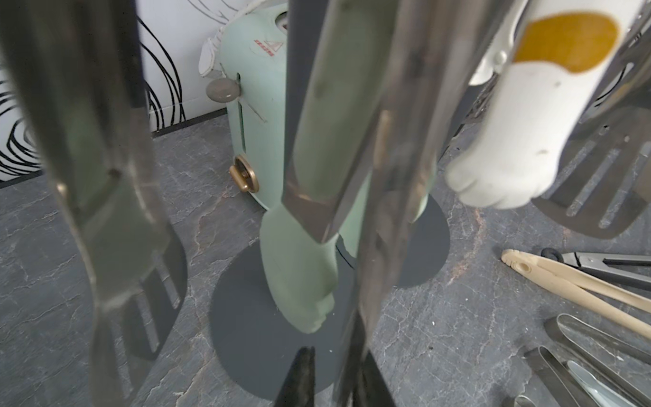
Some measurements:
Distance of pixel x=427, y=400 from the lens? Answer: Approx. 11.1 in.
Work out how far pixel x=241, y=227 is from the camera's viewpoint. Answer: Approx. 13.6 in.
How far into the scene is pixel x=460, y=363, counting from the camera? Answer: Approx. 11.9 in.
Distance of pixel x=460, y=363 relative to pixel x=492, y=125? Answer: Approx. 11.3 in.
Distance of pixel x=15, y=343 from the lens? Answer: Approx. 10.6 in.
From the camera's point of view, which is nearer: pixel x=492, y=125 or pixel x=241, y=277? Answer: Pixel x=492, y=125.
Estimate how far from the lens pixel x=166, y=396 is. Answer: Approx. 10.4 in.
